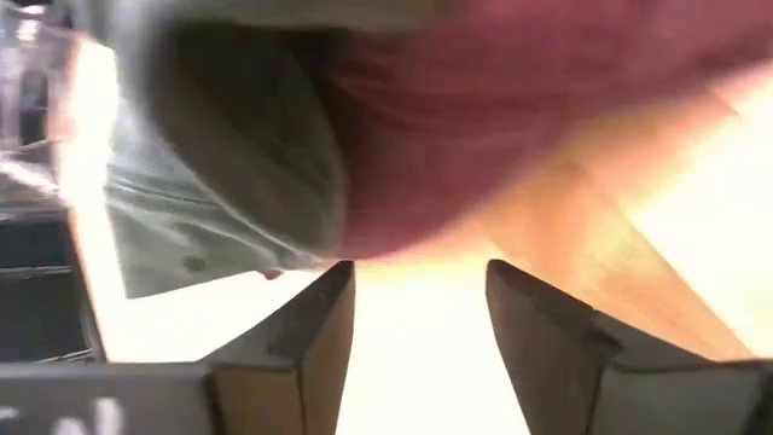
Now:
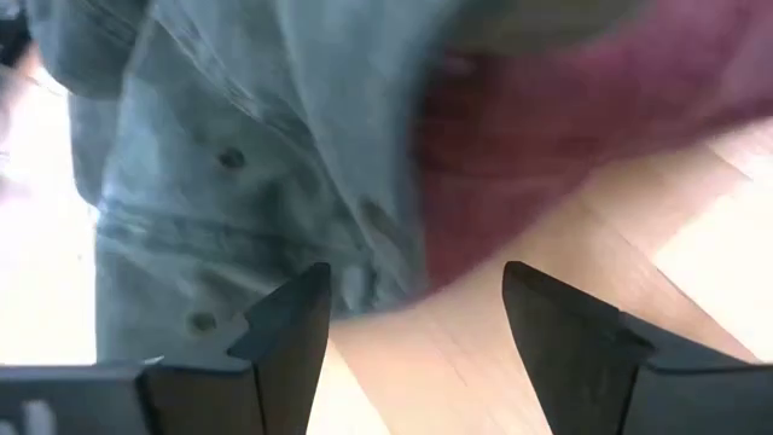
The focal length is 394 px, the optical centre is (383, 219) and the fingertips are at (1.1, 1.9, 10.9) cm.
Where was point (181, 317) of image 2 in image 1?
[177, 260]
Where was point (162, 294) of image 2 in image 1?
[158, 241]
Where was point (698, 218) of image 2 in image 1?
[689, 175]
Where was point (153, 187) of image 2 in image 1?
[133, 151]
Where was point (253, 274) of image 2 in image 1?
[228, 227]
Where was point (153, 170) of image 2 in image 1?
[132, 136]
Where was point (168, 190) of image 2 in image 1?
[144, 154]
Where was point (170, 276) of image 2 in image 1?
[162, 227]
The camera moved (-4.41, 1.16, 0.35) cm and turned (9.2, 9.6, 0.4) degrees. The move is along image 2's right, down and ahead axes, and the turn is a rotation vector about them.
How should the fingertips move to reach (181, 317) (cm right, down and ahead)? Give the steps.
Same point in image 1: (177, 260)
Lens distortion: small
Without the rotation = (177, 260) rotated by (-9.2, -9.6, -0.4) degrees = (75, 336)
Disparity in x = 75 - 181 = -106 px
Pixels from centre = 75 - 383 = -308 px
Depth = (focal length * move right - pixels from centre * move ahead) / disparity = (394 * (-4.41) - (-308) * 0.35) / (-106) = (-1737.54 - (-107.8)) / (-106) = -1629.74 / (-106) = 15.4 cm
Right of the camera = (x - centre x) * depth / focal length = (181 - 383) * 15.4 / 394 = -7.9 cm
Down from the camera = (y - centre y) * depth / focal length = (317 - 219) * 15.4 / 394 = 3.8 cm
Offset = (right, down, depth) - fingertips = (-7.9, 3.8, 15.4) - (1.1, 1.9, 10.9) = (-9.0, 1.9, 4.5) cm
Is that point where the fingertips would close? no
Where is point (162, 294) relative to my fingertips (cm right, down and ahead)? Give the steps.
Same point in image 1: (158, 241)
Lens distortion: small
Without the rotation = (158, 241) rotated by (-9.2, -9.6, -0.4) degrees = (53, 315)
Disparity in x = 53 - 162 = -109 px
Pixels from centre = 53 - 383 = -330 px
Depth = (focal length * move right - pixels from centre * move ahead) / disparity = (394 * (-4.41) - (-330) * 0.35) / (-109) = (-1737.54 - (-115.5)) / (-109) = -1622.04 / (-109) = 14.9 cm
Right of the camera = (x - centre x) * depth / focal length = (162 - 383) * 14.9 / 394 = -8.4 cm
Down from the camera = (y - centre y) * depth / focal length = (294 - 219) * 14.9 / 394 = 2.8 cm
Offset = (right, down, depth) - fingertips = (-8.4, 2.8, 14.9) - (1.1, 1.9, 10.9) = (-9.5, 0.9, 4.0) cm
Is that point where the fingertips would close? no
